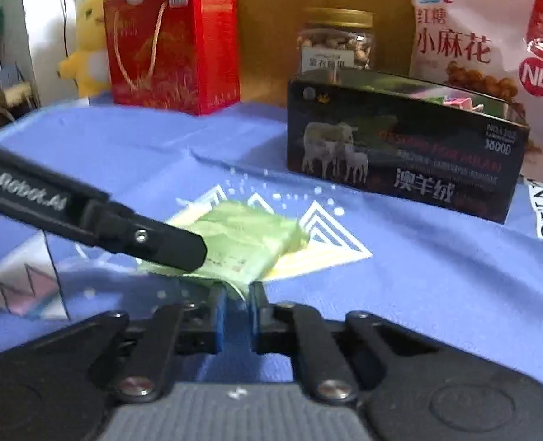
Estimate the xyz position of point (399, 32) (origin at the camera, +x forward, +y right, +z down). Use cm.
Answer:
(37.7, 17.9, -24.8)

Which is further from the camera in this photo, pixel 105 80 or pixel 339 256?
pixel 105 80

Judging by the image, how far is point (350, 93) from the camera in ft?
0.795

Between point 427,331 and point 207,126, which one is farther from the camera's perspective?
point 207,126

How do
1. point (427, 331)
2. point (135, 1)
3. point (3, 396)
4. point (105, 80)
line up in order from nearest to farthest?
1. point (3, 396)
2. point (427, 331)
3. point (135, 1)
4. point (105, 80)

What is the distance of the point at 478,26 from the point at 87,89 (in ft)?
2.095

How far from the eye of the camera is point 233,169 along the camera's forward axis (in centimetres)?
29.8

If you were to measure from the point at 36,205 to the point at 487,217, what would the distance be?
0.281 metres

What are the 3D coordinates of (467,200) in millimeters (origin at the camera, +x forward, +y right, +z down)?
(231, 154, -14)

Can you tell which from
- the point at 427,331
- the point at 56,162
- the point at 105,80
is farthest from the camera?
the point at 105,80

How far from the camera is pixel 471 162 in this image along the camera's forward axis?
21.7cm

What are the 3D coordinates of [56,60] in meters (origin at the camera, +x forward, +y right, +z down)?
(0.639, -0.523, -0.399)

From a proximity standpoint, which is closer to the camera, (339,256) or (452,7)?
(339,256)

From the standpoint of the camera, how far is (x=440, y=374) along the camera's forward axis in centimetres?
5.7

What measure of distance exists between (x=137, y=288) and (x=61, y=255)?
2.81 inches

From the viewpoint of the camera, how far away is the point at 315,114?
10.45 inches

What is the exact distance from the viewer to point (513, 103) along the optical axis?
27.0cm

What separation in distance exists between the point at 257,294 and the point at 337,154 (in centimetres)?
18.6

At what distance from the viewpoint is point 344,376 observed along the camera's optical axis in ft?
0.198

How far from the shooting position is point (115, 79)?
0.493 m

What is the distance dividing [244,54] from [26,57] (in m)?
0.557

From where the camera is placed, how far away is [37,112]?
1.580 ft

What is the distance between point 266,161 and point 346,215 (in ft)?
0.365
